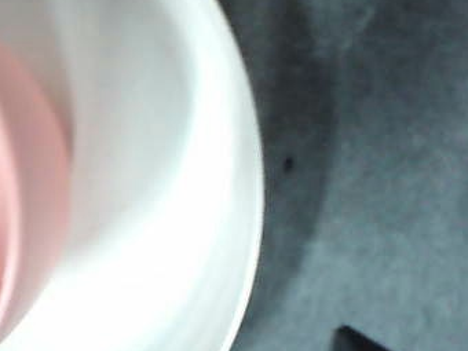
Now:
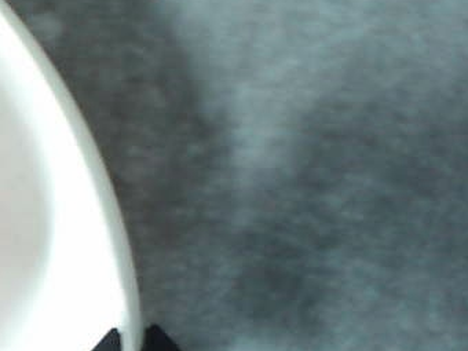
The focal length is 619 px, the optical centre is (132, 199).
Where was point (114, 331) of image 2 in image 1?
moved
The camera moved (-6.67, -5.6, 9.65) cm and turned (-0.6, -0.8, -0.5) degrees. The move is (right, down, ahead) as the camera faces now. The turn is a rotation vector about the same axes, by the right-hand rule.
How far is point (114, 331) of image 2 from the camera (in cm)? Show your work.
In image 1: it moved, so can't triangulate
Estimated depth ≈ 11.8 cm
